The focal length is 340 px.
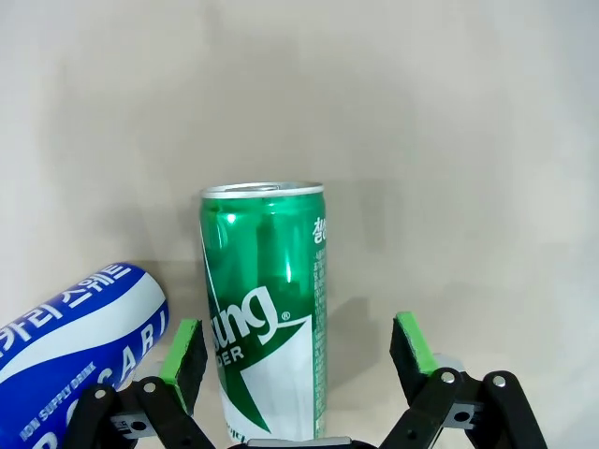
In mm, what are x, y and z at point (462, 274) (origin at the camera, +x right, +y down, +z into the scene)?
(88, 23, 166)

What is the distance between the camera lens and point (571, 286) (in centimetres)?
16.4

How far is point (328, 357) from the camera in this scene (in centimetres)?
17.8

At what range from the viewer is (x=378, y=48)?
5.76 inches

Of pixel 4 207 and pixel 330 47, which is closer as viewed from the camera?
pixel 330 47

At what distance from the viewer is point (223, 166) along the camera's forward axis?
16.1 centimetres

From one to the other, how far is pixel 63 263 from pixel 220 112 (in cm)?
13.5

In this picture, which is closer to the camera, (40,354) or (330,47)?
(40,354)

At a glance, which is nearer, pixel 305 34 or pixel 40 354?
pixel 40 354

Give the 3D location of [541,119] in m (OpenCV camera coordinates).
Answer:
(0.135, -0.062, 0.147)

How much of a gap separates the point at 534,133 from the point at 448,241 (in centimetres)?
8.0

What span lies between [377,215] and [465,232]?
0.049 m

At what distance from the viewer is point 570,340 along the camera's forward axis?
17.2 cm

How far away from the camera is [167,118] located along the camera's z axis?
0.516ft

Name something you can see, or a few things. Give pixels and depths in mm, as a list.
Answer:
- green can [267,309]: 120 mm
- blue-and-white can [76,345]: 99 mm

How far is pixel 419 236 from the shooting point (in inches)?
6.41

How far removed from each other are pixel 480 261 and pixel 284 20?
16.1 centimetres

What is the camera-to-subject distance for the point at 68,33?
0.488ft
